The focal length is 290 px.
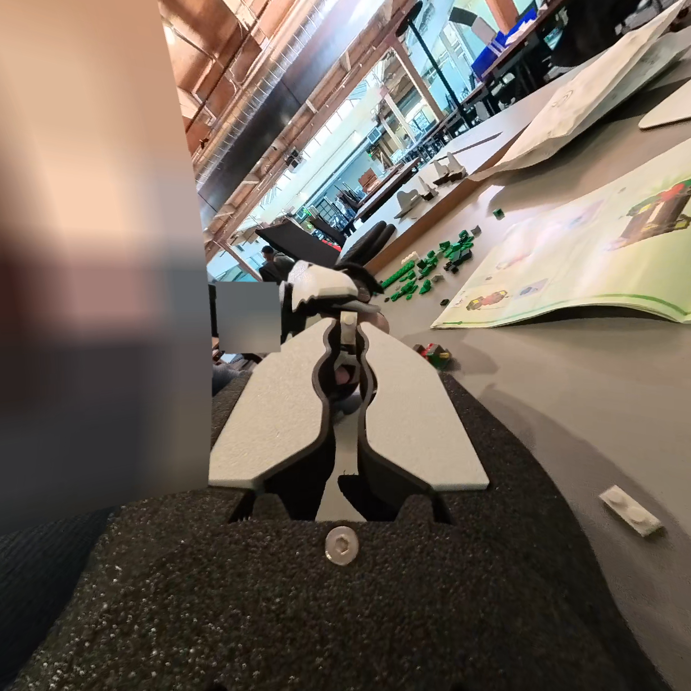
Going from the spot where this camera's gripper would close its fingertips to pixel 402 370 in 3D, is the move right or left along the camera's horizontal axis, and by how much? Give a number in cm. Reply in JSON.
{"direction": "right", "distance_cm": 1.9}

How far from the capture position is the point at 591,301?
17.0 centimetres

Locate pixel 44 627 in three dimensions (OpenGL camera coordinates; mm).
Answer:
(-182, -171, -175)

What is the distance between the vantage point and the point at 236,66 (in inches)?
159.00

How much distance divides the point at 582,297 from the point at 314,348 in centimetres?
17.6

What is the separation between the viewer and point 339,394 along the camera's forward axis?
0.289 m

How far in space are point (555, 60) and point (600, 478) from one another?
4315 millimetres

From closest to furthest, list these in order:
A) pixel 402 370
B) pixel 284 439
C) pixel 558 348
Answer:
pixel 284 439, pixel 402 370, pixel 558 348

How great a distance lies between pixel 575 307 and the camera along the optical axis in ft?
0.652

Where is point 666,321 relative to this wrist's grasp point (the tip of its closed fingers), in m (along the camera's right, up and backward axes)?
(0.167, 0.003, -0.007)

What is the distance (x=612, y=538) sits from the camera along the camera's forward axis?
10.9 centimetres

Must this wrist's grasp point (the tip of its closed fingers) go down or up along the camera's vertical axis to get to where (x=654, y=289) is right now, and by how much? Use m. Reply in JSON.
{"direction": "up", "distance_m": 0.020}

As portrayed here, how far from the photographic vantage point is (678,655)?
3.28 inches

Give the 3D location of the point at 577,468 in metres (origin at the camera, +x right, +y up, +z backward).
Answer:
(0.106, -0.056, -0.133)

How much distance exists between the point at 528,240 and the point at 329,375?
0.995 feet

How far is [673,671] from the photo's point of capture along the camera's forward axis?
0.082 metres

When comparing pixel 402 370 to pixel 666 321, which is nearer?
pixel 402 370

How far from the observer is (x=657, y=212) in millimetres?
183

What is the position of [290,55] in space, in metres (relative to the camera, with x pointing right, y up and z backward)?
(-0.719, 3.778, -3.774)

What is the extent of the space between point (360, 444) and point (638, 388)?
0.151 meters

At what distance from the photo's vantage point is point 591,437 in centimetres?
13.7

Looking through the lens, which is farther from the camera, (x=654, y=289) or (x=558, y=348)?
(x=558, y=348)

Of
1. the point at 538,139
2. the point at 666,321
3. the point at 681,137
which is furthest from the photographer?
the point at 538,139

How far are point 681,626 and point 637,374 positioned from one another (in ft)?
0.325

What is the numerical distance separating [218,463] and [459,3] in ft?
24.413

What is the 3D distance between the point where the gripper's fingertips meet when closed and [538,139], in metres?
0.445

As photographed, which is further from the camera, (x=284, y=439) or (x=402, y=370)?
(x=402, y=370)
